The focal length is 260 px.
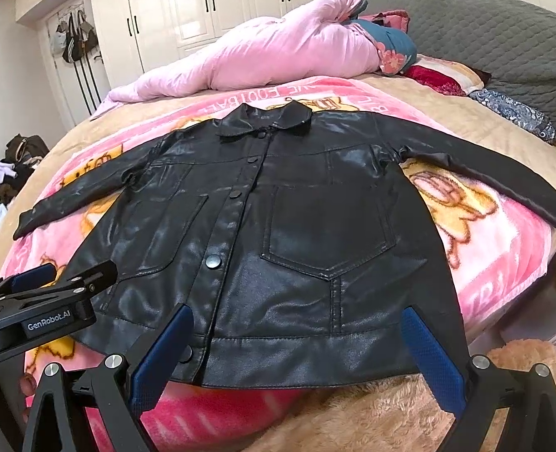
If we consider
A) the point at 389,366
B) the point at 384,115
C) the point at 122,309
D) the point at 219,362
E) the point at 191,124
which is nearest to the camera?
the point at 389,366

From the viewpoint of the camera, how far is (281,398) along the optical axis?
0.175 m

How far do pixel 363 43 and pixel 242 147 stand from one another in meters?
0.833

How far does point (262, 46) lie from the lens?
2.440 ft

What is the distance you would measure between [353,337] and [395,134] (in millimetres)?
357

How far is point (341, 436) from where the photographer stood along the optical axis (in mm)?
145

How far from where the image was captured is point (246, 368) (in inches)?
6.70

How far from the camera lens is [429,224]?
22.8 cm

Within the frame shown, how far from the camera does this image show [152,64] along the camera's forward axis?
6.622ft

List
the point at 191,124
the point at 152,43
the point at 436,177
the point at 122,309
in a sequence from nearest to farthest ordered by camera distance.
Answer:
the point at 122,309, the point at 436,177, the point at 191,124, the point at 152,43

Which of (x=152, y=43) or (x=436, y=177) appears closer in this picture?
(x=436, y=177)

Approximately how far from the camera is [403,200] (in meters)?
0.263

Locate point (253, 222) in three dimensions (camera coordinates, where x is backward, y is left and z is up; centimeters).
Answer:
(-28.5, 2.8, 0.5)

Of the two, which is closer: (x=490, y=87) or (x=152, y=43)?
(x=490, y=87)

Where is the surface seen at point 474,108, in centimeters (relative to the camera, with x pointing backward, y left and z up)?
(-62.4, -67.0, 42.3)

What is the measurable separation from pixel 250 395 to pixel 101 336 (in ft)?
0.517

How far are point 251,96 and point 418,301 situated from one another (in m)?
0.700

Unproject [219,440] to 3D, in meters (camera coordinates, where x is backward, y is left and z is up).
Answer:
(-0.160, 0.056, -0.185)

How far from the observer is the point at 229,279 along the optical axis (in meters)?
0.232

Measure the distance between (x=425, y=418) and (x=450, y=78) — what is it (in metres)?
1.137

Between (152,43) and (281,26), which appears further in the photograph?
(152,43)

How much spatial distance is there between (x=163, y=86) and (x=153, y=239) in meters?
1.040

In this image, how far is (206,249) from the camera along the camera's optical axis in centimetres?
26.5
